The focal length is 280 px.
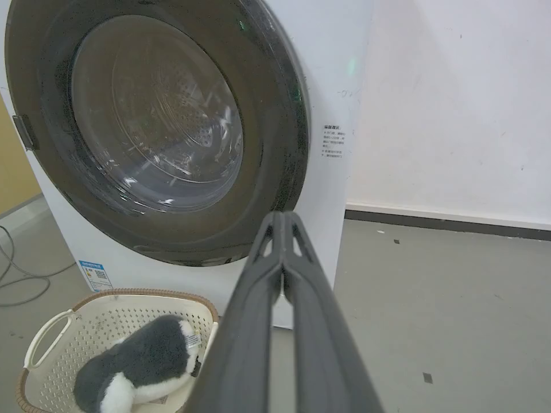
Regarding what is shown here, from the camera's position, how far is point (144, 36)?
0.391 m

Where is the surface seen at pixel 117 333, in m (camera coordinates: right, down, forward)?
(-0.348, 0.281, 0.617)

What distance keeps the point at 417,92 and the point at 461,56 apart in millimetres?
129

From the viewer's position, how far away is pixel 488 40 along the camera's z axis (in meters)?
0.674

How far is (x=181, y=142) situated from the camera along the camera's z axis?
0.495m

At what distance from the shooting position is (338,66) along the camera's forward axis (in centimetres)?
34.1

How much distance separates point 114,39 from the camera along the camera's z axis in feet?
1.300

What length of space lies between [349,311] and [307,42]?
612 mm

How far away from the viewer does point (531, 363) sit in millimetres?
577

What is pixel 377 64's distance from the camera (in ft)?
2.486

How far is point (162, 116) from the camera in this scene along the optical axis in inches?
18.89

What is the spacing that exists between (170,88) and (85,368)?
0.517 m

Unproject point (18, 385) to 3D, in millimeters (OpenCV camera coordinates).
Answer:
(-394, 274, 411)

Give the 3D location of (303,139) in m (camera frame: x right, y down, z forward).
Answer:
(0.035, -0.082, 0.343)

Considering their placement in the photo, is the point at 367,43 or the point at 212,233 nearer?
the point at 367,43

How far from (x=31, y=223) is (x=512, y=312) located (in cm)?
160.8

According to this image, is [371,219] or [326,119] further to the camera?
[371,219]

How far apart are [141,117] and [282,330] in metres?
0.541

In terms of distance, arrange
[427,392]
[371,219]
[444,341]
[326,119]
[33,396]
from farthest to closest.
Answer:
1. [371,219]
2. [444,341]
3. [427,392]
4. [33,396]
5. [326,119]

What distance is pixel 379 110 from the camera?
822 millimetres

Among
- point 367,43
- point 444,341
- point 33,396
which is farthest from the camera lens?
point 444,341

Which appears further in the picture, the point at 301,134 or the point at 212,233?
the point at 212,233

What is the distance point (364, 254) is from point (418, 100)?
48.2 cm
